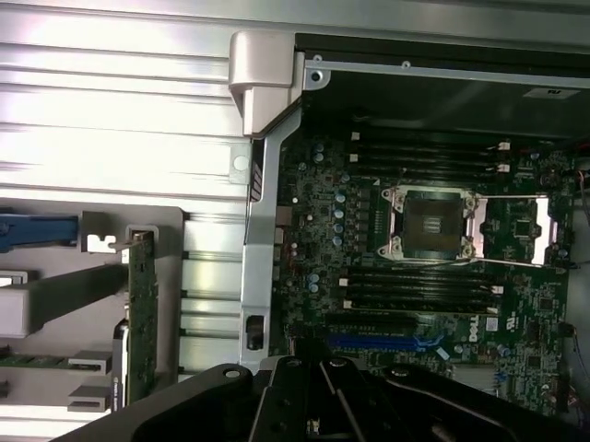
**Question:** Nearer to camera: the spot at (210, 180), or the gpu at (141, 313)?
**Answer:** the gpu at (141, 313)

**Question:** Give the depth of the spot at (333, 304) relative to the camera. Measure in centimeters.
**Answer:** 35.2 centimeters

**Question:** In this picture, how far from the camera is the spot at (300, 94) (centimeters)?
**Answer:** 20.3 centimeters

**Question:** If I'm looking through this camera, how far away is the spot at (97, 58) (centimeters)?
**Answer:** 36.4 centimeters

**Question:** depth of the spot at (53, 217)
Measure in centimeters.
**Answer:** 29.5 centimeters

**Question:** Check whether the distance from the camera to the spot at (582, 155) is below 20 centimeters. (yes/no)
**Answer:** no

